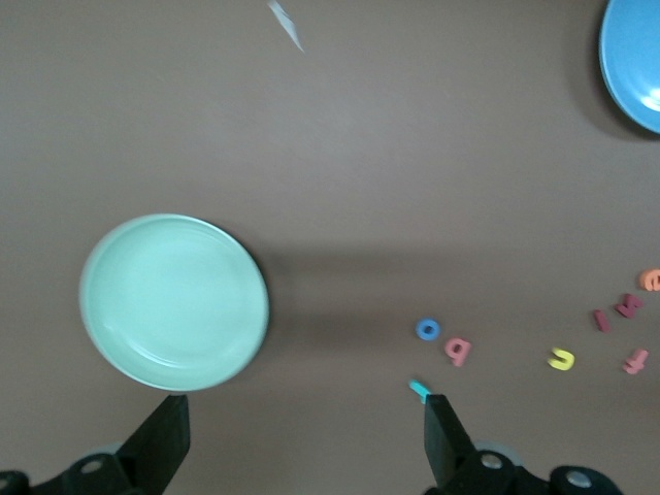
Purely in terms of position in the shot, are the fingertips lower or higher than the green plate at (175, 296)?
Lower
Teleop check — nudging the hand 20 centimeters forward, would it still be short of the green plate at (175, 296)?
Yep
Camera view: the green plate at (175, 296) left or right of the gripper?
Left
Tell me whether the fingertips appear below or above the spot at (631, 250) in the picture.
Below
